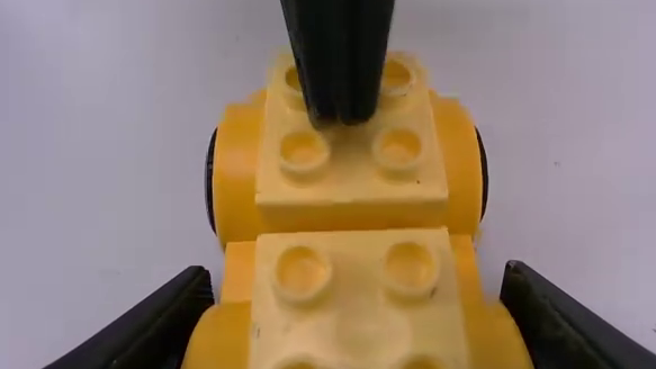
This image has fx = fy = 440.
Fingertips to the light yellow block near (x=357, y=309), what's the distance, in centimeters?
3.0 centimeters.
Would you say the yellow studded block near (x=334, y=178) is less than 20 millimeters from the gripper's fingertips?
No.
